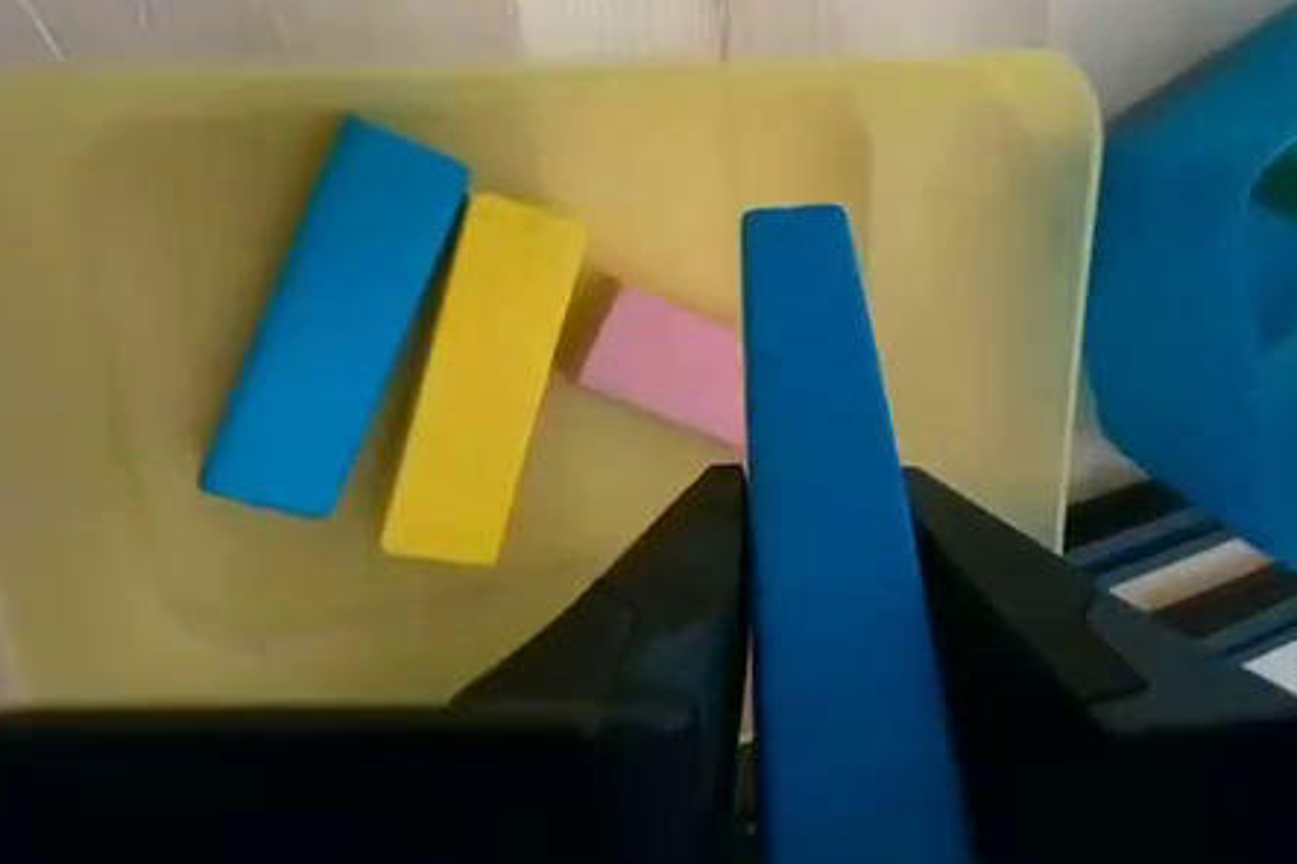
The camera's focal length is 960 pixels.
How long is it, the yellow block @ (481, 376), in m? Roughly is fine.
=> 0.08 meters.
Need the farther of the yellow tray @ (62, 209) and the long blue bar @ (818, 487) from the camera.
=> The yellow tray.
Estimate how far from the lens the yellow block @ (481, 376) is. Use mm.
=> 189 millimeters.
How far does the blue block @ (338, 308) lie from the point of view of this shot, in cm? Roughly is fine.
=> 18 centimeters.
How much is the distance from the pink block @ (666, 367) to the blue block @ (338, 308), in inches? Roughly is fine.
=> 3 inches.
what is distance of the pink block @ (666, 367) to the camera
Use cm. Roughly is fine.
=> 21 centimeters.
